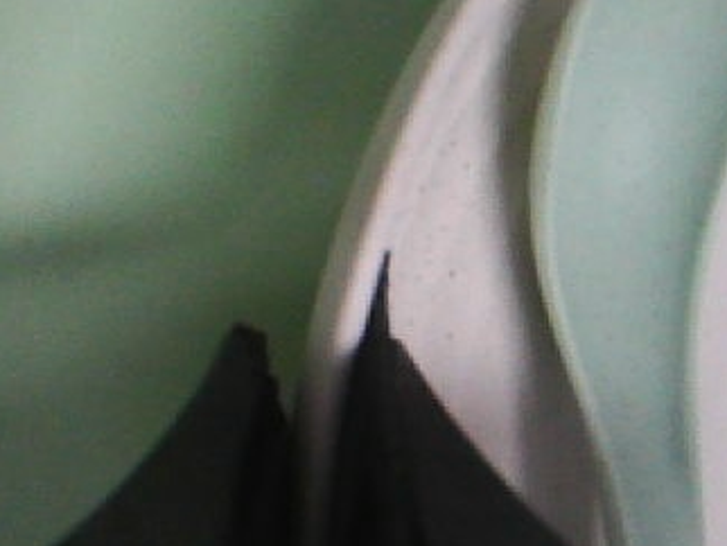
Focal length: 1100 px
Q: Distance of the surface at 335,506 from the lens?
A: 4.5 inches
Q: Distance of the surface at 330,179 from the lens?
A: 6.9 inches
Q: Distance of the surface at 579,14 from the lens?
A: 6.4 inches
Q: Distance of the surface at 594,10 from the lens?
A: 6.4 inches
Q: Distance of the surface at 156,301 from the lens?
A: 6.2 inches
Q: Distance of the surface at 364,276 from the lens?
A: 4.8 inches
